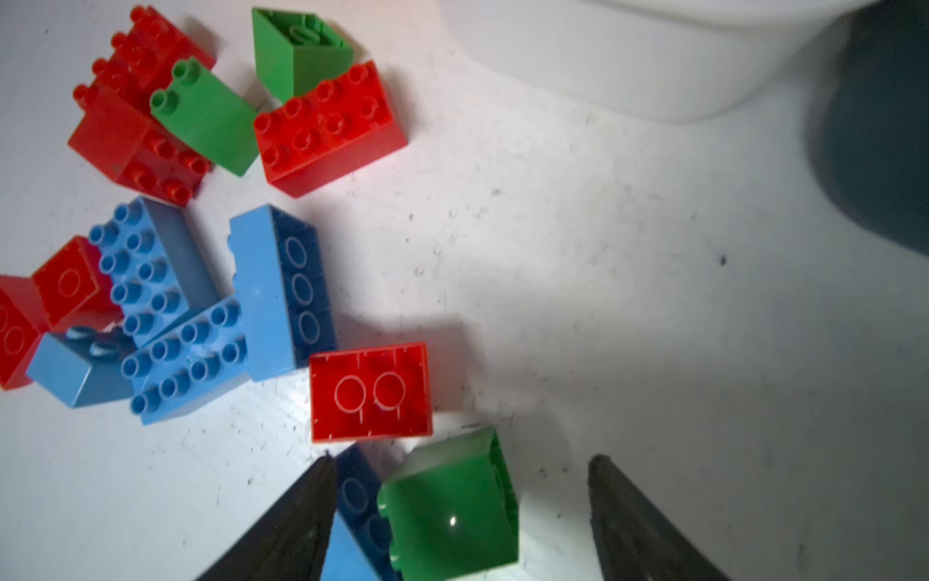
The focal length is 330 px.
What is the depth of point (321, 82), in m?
0.14
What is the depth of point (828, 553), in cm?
11.2
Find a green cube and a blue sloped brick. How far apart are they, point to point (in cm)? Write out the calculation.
Green cube: at (305, 55), depth ≈ 14.4 cm
Blue sloped brick: at (278, 281), depth ≈ 12.6 cm
Offset in the image plane ≈ 9.4 cm
Depth offset = 14.4 - 12.6 = 1.8 cm
Straight-line distance = sqrt(offset in the image plane^2 + depth offset^2) = sqrt(9.4^2 + 1.8^2) = 9.6 cm
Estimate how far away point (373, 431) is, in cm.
12.2
